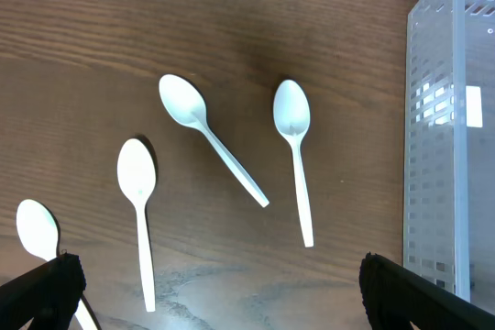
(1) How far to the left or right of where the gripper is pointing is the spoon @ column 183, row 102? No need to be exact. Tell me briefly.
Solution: Looks like 0.04 m to the left.
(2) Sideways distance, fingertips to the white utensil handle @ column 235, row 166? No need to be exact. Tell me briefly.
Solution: Something like 0.02 m to the right.
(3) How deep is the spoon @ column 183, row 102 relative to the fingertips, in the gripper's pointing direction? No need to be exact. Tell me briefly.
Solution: Around 0.24 m to go.
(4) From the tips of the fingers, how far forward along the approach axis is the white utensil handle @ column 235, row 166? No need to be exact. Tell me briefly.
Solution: 0.20 m from the fingertips.
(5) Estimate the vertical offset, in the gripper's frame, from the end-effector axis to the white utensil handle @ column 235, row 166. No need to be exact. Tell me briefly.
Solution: Shift 0.06 m down.
